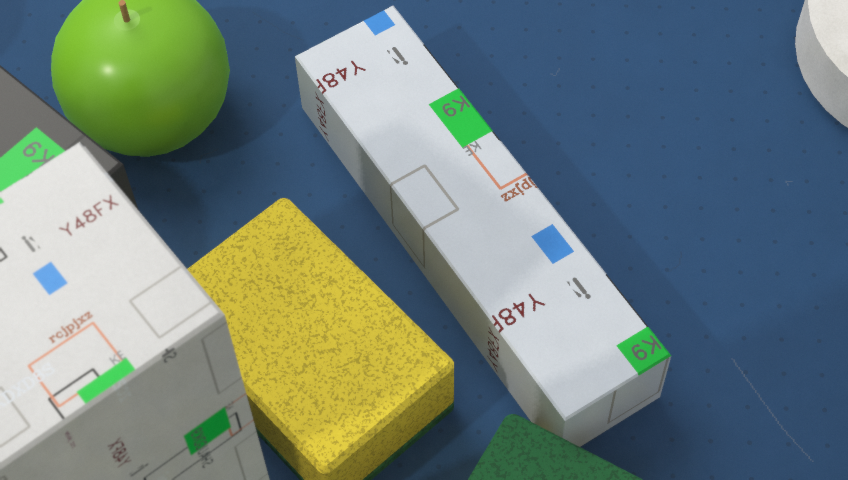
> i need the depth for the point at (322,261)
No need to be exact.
The point at (322,261) sits about 57 cm away.
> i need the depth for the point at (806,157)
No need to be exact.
The point at (806,157) sits about 64 cm away.
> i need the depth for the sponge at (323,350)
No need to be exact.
The sponge at (323,350) sits about 56 cm away.
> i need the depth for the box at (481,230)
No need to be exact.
The box at (481,230) sits about 58 cm away.
